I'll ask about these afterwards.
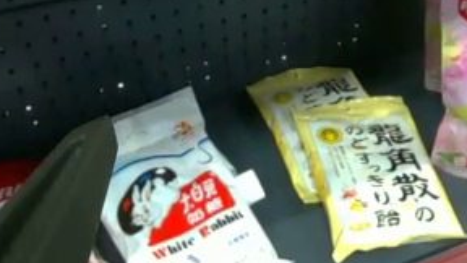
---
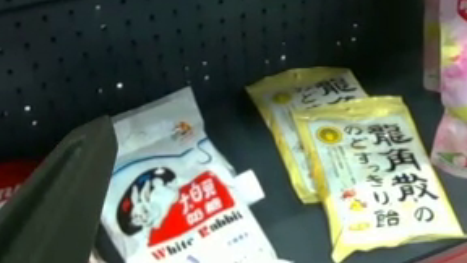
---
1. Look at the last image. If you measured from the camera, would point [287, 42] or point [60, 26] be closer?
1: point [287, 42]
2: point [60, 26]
2
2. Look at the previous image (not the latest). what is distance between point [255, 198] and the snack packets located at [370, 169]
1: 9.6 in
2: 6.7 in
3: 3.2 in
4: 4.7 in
4
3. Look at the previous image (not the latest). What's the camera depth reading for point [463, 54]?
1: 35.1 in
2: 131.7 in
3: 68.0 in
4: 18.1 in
4
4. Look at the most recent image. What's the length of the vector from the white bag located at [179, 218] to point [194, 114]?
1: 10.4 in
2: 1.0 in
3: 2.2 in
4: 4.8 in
4
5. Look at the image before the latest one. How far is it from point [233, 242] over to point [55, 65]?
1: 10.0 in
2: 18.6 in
1
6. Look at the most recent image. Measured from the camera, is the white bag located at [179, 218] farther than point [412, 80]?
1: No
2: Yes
1
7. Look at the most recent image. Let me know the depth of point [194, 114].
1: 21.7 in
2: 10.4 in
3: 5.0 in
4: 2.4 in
1
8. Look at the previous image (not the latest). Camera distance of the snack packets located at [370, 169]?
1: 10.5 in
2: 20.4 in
2
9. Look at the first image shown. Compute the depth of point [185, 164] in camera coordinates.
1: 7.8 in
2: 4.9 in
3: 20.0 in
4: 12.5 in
3
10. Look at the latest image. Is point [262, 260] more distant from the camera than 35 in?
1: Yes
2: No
2
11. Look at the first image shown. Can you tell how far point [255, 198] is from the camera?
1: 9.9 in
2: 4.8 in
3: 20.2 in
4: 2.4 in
3
